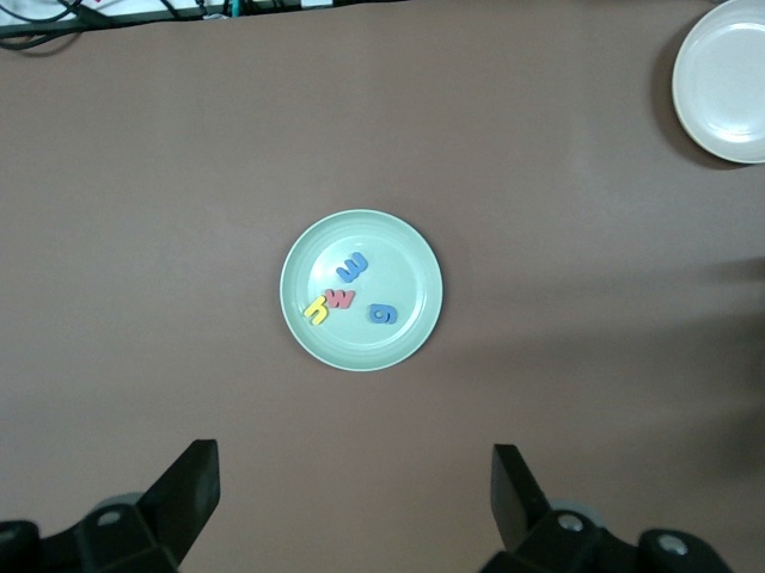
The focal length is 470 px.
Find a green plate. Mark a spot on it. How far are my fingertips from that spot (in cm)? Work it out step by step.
Where the fingertips would meet: at (357, 466), depth ≈ 16.4 cm
Green plate: at (399, 256), depth ≈ 58.5 cm
Forward = object depth - fingertip depth = 58.5 - 16.4 = 42.1 cm
Right of the fingertips ≈ 2.8 cm
Down from the fingertips ≈ -10.7 cm
Total distance = √(forward² + right² + down²) = √(42.1² + 2.8² + (-10.7)²) = 43.5 cm
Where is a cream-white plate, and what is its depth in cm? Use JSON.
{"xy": [723, 76], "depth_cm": 57.5}
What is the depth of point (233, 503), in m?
0.610
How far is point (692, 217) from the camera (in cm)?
58.7
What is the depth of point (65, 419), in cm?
60.6
